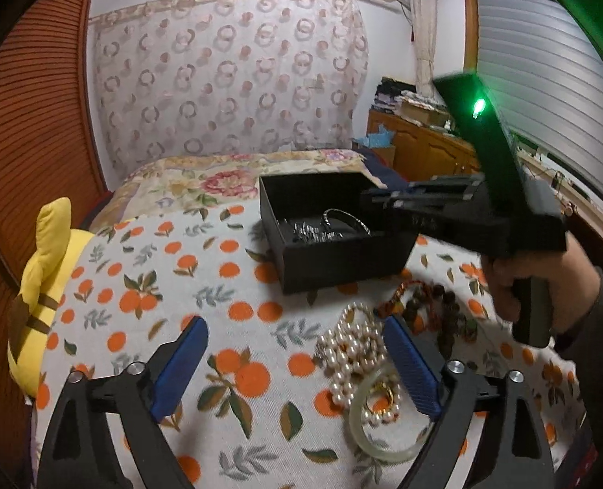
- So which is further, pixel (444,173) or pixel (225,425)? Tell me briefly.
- Of pixel (444,173) and pixel (225,425), the one farther from the camera is pixel (444,173).
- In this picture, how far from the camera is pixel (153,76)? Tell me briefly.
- Pixel (153,76) sits 1.27 meters from the camera.
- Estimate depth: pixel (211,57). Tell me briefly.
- Looking through the camera, pixel (211,57) is about 1.35 meters away.
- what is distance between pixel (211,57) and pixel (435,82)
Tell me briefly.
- The distance separating pixel (211,57) and pixel (435,82) is roughly 2.01 meters.
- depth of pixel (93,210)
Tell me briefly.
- Looking through the camera, pixel (93,210) is about 0.74 meters away.
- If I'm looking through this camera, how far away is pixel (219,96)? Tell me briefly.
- Pixel (219,96) lies at roughly 1.58 meters from the camera.
